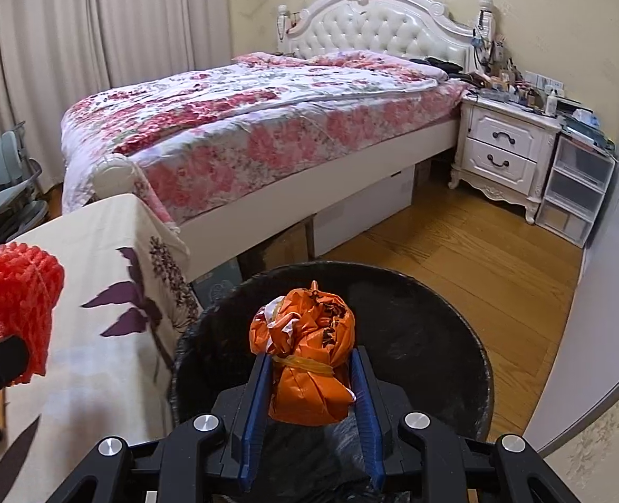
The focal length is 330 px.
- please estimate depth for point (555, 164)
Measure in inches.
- 48.5 in from the camera.
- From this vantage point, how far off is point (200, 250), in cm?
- Estimated at 81.3 cm.
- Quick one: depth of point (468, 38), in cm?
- Point (468, 38) sits about 148.2 cm away.
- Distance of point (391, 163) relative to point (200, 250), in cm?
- 84.4 cm or so.
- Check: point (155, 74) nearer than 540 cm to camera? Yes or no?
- Yes
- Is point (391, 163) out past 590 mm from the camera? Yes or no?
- Yes
